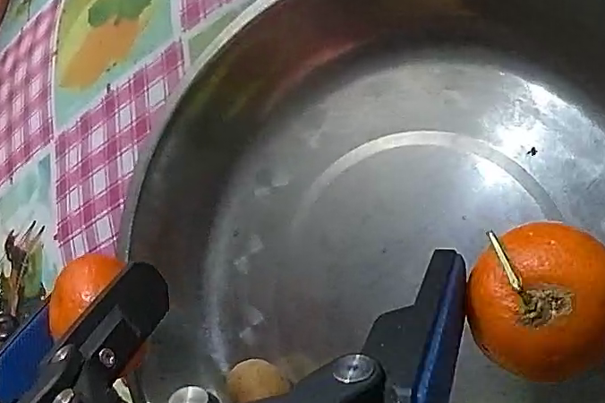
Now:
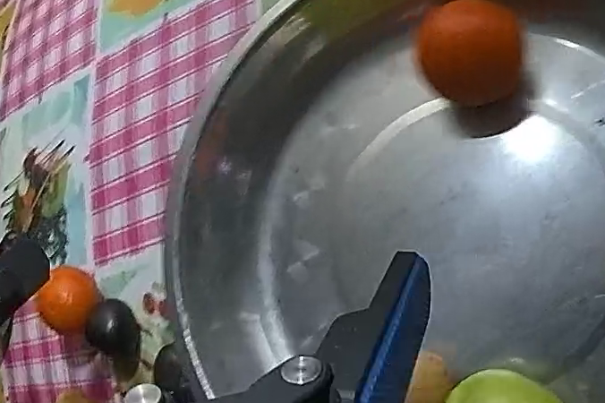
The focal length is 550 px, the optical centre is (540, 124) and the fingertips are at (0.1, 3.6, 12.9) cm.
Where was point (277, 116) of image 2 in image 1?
[213, 180]
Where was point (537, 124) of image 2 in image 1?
[465, 162]
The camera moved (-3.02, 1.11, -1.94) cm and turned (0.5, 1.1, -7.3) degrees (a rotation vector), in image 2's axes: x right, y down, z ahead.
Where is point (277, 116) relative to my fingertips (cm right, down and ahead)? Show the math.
Match in image 1: (213, 180)
Lens distortion: too large to triangulate
Depth: about 20.8 cm
Right of the camera: about -10.8 cm
Down from the camera: about -0.3 cm
Offset = (right, down, depth) - fingertips = (-10.8, -0.3, 20.8) - (0.1, 3.6, 12.9) = (-10.9, -3.9, 7.9) cm
Would closing now pinch that exact spot? no
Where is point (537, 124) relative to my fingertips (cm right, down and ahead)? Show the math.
Match in image 1: (465, 162)
Lens distortion: small
Without the rotation = (465, 162) rotated by (-0.5, -1.1, 7.3) degrees = (450, 156)
Shift in x = 450 - 537 = -87 px
Pixels from centre = 450 - 540 = -90 px
Depth = (focal length * move right - pixels from centre * move ahead) / shift = (550 * (-3.02) - (-90) * (-1.94)) / (-87) = (-1661 - 174.6) / (-87) = -1835.6 / (-87) = 21.1 cm
Right of the camera = (x - centre x) * depth / focal length = (537 - 540) * 21.1 / 550 = -0.1 cm
Down from the camera = (y - centre y) * depth / focal length = (124 - 124) * 21.1 / 550 = 0.0 cm
Offset = (right, down, depth) - fingertips = (-0.1, 0.0, 21.1) - (0.1, 3.6, 12.9) = (-0.2, -3.6, 8.2) cm
Would closing now pinch that exact spot? no
